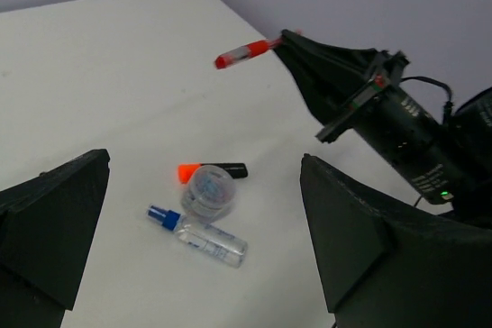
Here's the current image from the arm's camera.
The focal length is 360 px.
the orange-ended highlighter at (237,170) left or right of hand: right
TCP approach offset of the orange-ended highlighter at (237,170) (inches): 7.7
